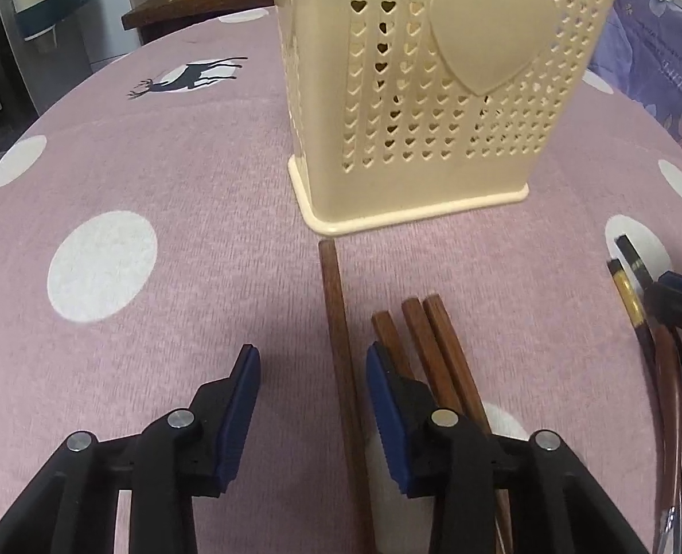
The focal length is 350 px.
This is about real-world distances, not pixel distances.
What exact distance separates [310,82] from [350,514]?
5.58 inches

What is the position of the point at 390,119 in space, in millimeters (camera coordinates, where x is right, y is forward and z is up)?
(18, 117, 56)

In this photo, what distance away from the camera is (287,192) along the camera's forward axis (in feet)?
0.576

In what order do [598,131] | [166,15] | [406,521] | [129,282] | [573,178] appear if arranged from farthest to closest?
1. [166,15]
2. [598,131]
3. [573,178]
4. [129,282]
5. [406,521]

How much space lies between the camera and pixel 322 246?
15.8 cm

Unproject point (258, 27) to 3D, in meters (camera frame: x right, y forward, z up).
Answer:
(-0.091, 0.328, 0.292)

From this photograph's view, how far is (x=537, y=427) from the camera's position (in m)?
0.116

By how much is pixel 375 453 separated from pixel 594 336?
118 mm

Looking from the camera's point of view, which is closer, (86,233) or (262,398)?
(262,398)

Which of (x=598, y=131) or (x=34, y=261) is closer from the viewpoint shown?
(x=34, y=261)

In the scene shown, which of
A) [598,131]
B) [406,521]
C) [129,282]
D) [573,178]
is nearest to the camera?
[406,521]

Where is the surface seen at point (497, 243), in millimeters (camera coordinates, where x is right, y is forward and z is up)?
(79, 163, 16)

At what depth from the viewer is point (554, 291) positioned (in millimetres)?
150

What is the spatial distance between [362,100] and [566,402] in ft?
0.469

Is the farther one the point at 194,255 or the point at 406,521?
the point at 194,255

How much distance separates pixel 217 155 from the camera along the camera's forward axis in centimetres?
19.2

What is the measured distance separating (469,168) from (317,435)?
0.130 meters

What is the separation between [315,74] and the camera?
9.5 cm

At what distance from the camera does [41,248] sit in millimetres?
151

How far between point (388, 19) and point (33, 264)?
212mm

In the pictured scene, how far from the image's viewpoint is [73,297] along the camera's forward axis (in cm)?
13.6

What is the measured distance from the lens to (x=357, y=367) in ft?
0.421

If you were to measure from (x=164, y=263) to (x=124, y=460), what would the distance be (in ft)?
0.352
